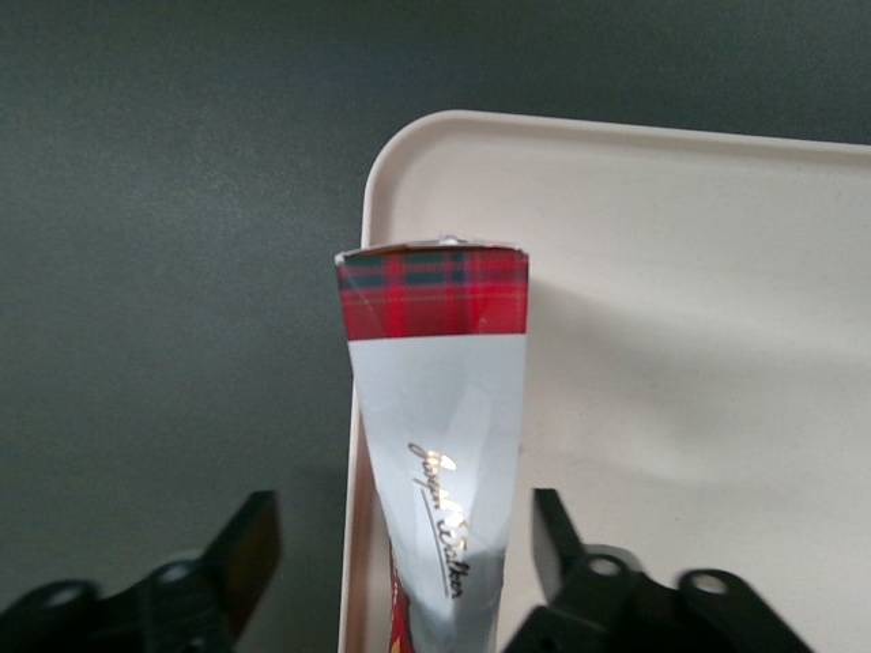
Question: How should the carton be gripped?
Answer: Grip it gently by its sides, since the thin cardboard is already dented and could crush further.

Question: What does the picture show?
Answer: A crumpled white and red tartan carton with gold script sits at the edge of a cream tray, between two black gripper fingers.

Question: Aligning with the cream-white tray near (679, 342). Lateral correction? Vertical correction? In centimetres, please. Round it. Spell it out.
Answer: Eleven centimetres to the right / four centimetres up

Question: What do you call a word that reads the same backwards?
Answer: A palindrome

Question: What left/right and up/down correction puts the red cookie box near (436, 395) dead ahead of the jaws? In centimetres, please. Round it. Spell it out.
Answer: One centimetre to the right / five centimetres up

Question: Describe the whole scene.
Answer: A cream tray with rounded corners rests on a dark grey-green surface. A dented carton with a red tartan end and a white side lies over the tray's left edge. Two black gripper fingers reach in from the bottom of the view.

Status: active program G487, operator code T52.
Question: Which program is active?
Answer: G487

